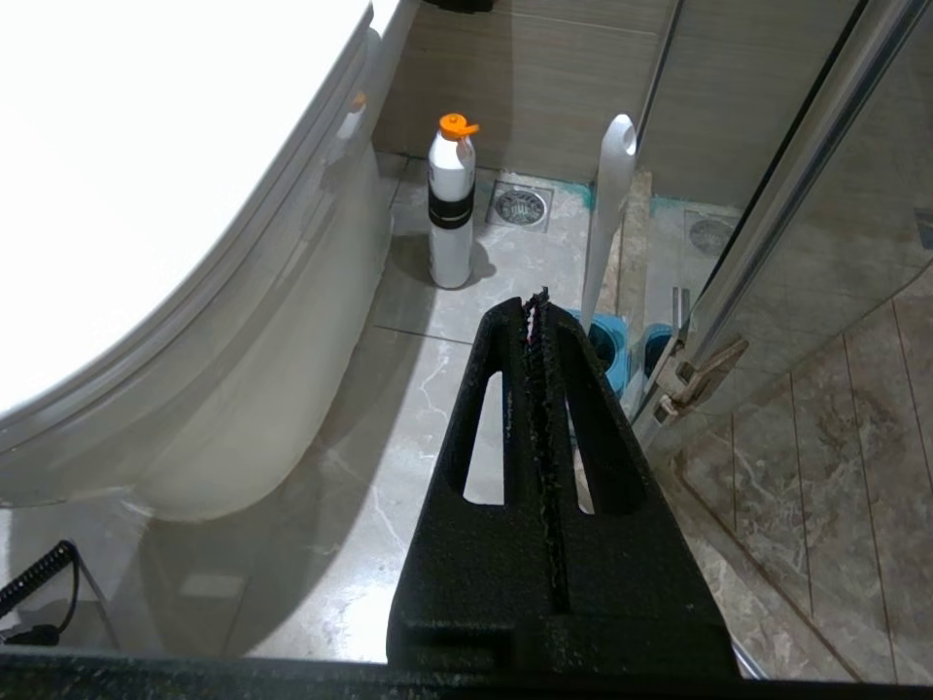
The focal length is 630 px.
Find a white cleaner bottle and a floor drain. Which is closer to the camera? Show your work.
White cleaner bottle: at (451, 154), depth ≈ 73.2 cm
Floor drain: at (521, 207), depth ≈ 100.7 cm
Comparison: 73.2 < 100.7
Closer to the camera: white cleaner bottle
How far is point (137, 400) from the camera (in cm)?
38.5
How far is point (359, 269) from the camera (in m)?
0.821
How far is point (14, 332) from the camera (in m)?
0.344
